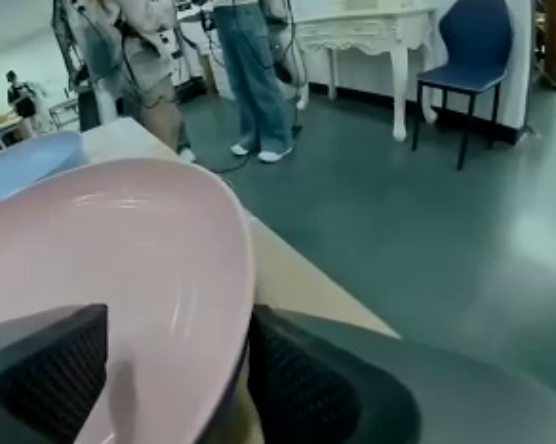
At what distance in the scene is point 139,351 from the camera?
11.4cm

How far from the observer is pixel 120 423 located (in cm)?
9.9

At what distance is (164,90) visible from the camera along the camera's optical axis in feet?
3.305

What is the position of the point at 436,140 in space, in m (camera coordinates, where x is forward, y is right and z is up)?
(1.755, 0.997, 0.458)

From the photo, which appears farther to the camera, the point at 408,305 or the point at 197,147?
the point at 197,147

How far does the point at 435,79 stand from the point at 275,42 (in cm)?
87.6

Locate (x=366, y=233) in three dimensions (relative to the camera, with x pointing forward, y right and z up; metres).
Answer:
(1.273, 0.370, -0.051)

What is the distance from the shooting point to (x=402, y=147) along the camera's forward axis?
5.733 ft

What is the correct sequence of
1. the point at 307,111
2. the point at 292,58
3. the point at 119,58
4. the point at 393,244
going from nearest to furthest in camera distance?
the point at 119,58 → the point at 393,244 → the point at 292,58 → the point at 307,111

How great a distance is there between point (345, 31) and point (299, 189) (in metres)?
1.092

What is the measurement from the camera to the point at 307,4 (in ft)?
7.111

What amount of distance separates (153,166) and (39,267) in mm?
93

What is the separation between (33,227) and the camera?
0.461ft

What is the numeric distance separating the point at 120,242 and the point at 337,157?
5.675 feet

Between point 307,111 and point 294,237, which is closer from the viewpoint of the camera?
point 294,237

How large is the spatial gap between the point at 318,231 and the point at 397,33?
1173 mm

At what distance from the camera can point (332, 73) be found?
2442 millimetres

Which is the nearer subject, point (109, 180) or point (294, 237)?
point (109, 180)

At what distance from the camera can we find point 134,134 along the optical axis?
0.375 m

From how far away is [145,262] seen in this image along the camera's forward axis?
0.443 ft

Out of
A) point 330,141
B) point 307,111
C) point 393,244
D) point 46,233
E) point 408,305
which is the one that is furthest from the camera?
point 307,111

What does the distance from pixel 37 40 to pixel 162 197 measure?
5.843m

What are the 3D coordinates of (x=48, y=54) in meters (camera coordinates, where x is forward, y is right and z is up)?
(3.395, -3.865, 2.916)
